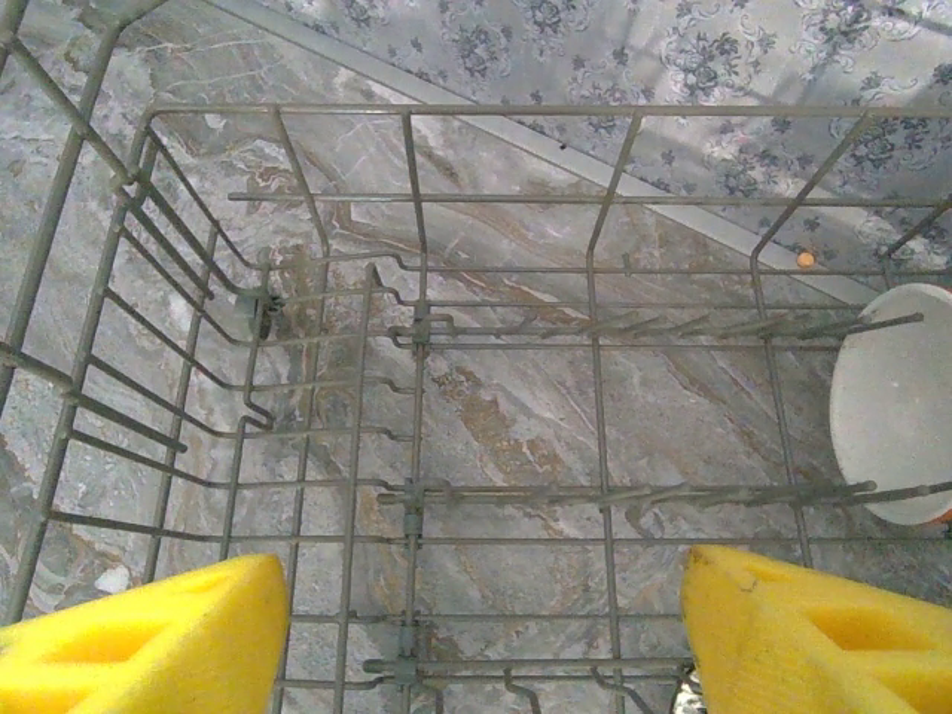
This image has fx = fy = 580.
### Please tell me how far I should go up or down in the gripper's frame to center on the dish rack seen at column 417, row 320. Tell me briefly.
The gripper should go 6.4 centimeters down.

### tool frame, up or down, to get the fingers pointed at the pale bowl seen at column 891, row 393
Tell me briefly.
Move the gripper down.

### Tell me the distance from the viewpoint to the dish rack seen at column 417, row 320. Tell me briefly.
About 36.7 centimeters.

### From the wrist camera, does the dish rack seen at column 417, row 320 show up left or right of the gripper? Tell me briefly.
Left for the dish rack seen at column 417, row 320.

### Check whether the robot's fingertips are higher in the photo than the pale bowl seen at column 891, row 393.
No.

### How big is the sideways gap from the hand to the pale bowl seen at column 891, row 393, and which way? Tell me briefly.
22.5 centimeters to the right or so.

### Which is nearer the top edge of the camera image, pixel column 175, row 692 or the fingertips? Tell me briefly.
The fingertips are closer to the top edge than pixel column 175, row 692.

